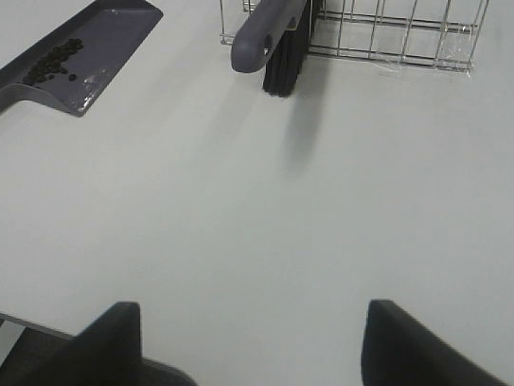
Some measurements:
left or right for the brush handle at pixel (257, 37)
=> Right.
distance camera the brush handle at pixel (257, 37)
(Unit: cm) Roughly is fine.
=> Approx. 37 cm.
How far above or below the gripper's pointing line is the brush handle at pixel (257, 37) in the wrist camera image in cm? Roughly is fine.
=> Up by 7 cm.
